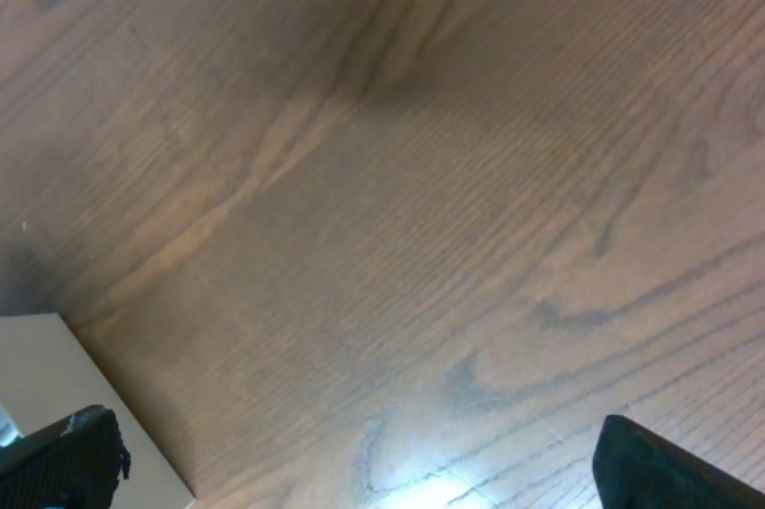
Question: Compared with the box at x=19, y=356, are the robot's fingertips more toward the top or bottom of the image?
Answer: Bottom.

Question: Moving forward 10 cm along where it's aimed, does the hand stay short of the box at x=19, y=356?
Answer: Yes.

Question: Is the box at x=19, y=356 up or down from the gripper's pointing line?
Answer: down

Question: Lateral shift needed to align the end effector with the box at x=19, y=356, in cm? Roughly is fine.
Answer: left by 23

